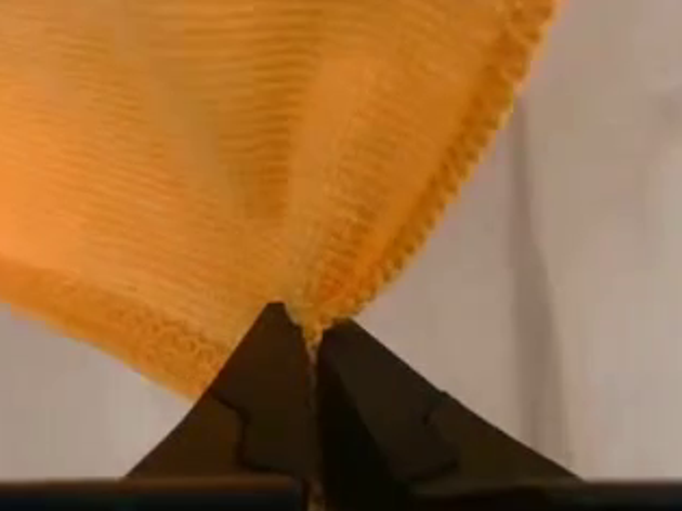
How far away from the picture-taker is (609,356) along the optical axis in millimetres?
187

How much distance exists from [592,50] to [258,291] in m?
0.092

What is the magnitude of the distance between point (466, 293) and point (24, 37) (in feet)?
0.373

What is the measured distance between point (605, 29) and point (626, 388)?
90 millimetres

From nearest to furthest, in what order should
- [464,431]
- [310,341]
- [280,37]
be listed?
[464,431] → [310,341] → [280,37]

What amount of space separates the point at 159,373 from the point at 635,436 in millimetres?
126

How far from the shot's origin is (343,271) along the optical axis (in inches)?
4.63

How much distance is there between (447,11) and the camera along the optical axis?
11.5 centimetres

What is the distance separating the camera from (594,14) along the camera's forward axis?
15.9 cm

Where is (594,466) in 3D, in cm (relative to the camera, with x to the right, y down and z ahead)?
(6.5, 5.4, 19.6)

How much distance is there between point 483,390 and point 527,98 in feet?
0.236

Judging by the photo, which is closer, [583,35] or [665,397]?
[583,35]

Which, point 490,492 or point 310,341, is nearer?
point 490,492

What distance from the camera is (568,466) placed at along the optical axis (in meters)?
0.195

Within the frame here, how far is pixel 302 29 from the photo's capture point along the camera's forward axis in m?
0.126

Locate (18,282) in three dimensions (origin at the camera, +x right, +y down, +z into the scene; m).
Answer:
(-0.068, 0.006, 0.141)

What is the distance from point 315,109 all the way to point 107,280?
56mm

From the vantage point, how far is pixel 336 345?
0.295 feet

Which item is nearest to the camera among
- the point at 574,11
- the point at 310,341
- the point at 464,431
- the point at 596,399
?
the point at 464,431

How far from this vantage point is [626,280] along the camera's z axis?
0.181m

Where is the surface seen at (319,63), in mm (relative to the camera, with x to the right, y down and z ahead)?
(-4, -35, 126)

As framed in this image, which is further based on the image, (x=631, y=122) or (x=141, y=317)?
(x=631, y=122)

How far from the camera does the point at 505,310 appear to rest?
17.7 cm
